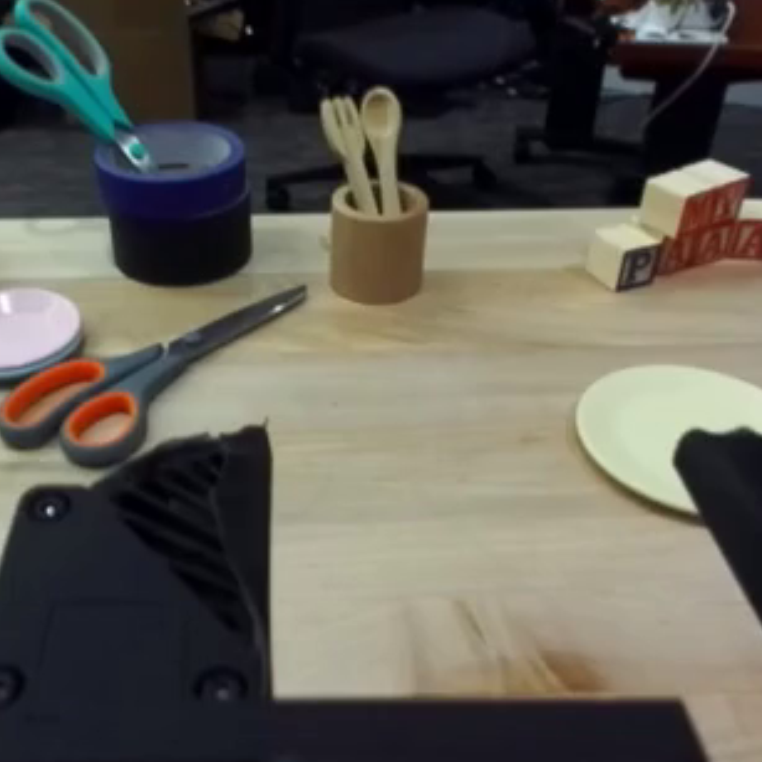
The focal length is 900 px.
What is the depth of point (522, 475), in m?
0.435
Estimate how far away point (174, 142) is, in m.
0.594
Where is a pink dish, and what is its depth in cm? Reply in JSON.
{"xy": [16, 323], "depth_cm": 53.3}
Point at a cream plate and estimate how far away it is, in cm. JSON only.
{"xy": [644, 405], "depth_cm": 47.4}
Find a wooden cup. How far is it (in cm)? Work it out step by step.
Pixel: (381, 244)
Edge pixels: (331, 244), (423, 244)
Apparent size = 423 - 331 = 92 px
Actual size ≈ 5.5 cm
Depth = focal length * actual size / apparent size = 900 * 5.5 / 92 = 53.8 cm
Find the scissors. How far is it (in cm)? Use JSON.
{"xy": [83, 400], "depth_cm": 46.9}
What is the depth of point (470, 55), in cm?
213.3
